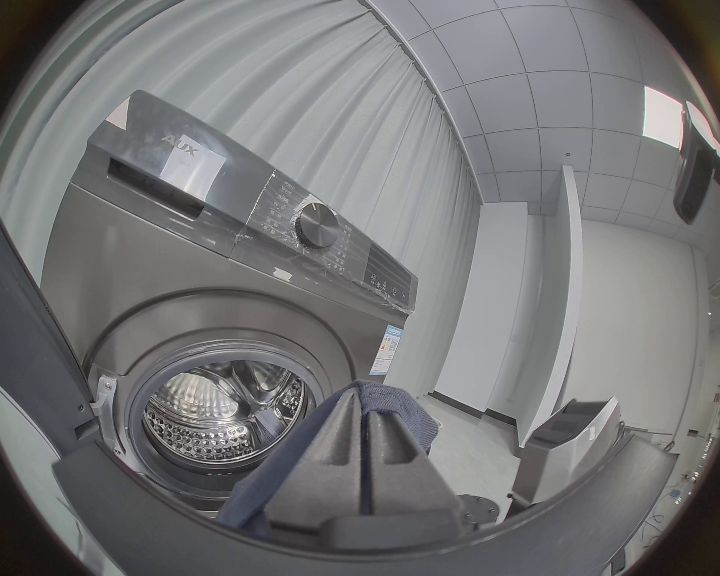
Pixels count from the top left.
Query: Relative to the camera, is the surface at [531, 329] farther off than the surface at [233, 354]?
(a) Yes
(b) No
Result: (a)
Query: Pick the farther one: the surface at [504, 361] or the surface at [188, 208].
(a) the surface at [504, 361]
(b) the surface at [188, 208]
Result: (a)
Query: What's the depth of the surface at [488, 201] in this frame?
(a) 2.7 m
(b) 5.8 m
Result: (a)
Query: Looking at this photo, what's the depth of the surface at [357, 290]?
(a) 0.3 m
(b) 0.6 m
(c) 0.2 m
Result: (a)
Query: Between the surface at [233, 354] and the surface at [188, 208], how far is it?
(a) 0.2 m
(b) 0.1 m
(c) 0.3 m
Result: (a)
